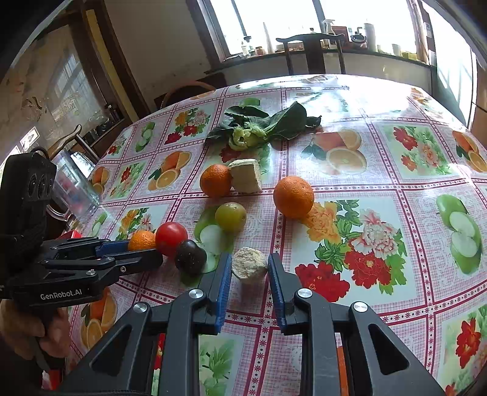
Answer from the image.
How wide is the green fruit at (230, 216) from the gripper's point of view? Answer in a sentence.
To fit around the green fruit at (230, 216), the fingers should spread 2.7 centimetres.

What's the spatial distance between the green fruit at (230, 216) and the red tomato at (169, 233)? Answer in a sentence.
The vector from the green fruit at (230, 216) to the red tomato at (169, 233) has a length of 5.6 centimetres.

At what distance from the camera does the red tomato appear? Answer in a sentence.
The estimated depth of the red tomato from the camera is 15.2 centimetres.

